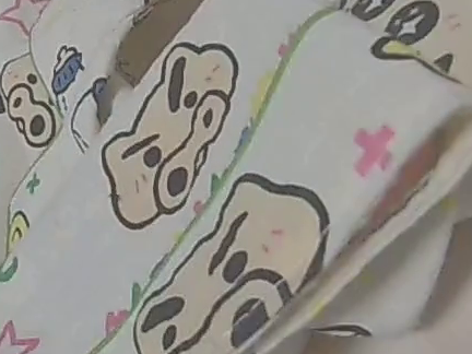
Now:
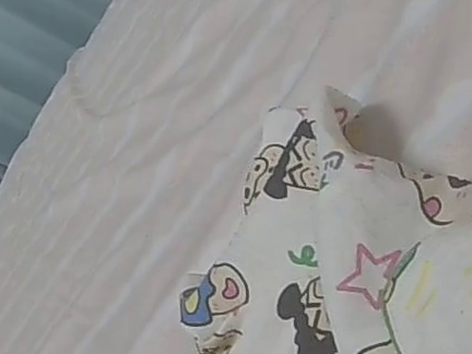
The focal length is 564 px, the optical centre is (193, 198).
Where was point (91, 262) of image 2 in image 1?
out of view
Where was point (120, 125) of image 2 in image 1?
out of view
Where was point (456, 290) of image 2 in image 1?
out of view
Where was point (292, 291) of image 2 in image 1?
out of view
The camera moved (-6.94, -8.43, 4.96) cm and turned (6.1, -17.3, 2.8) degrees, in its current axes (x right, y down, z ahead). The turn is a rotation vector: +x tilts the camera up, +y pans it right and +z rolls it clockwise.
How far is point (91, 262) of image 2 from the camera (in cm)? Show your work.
Match in image 1: out of view, so can't triangulate
Depth: about 58.4 cm
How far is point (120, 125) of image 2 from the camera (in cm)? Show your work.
Match in image 1: out of view, so can't triangulate
Depth: about 68.5 cm
